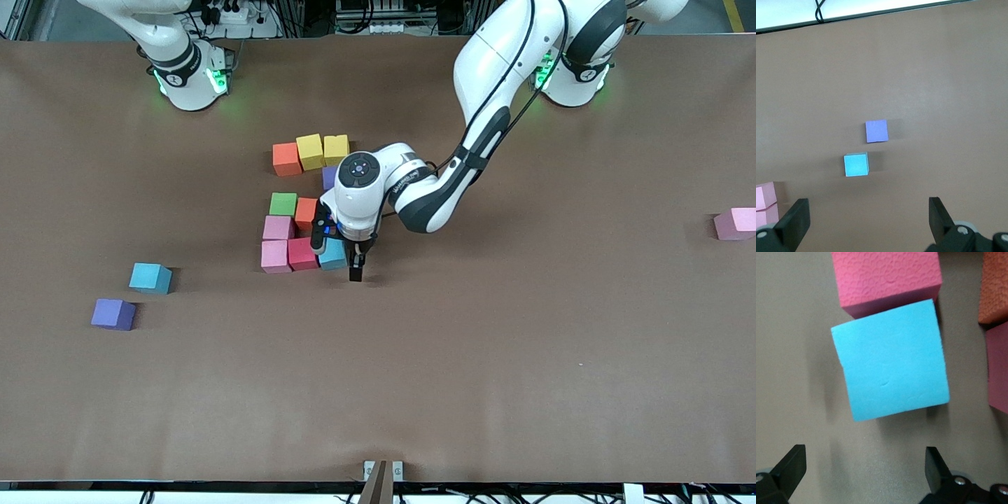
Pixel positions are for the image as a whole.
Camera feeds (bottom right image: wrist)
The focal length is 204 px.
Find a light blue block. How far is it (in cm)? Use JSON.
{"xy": [893, 359], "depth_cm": 11.8}
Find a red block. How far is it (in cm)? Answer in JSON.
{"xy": [887, 278], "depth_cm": 11.5}
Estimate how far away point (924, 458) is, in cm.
18.0
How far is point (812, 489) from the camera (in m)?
0.20
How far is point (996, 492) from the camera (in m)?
0.09
